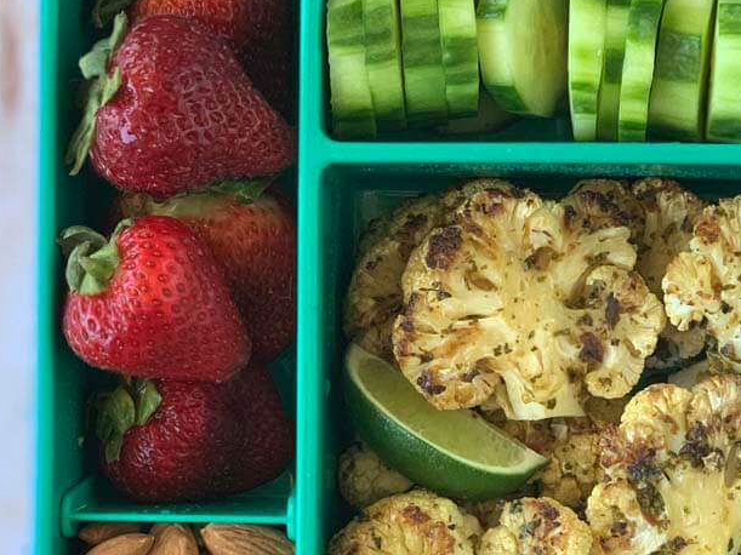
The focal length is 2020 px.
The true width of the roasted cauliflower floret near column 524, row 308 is 2.5in.
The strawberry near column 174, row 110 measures 1.7in across.
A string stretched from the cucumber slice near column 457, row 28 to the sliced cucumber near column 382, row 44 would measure 0.7in.
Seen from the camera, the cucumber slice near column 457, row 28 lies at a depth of 19.3in.
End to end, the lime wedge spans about 2.0in.
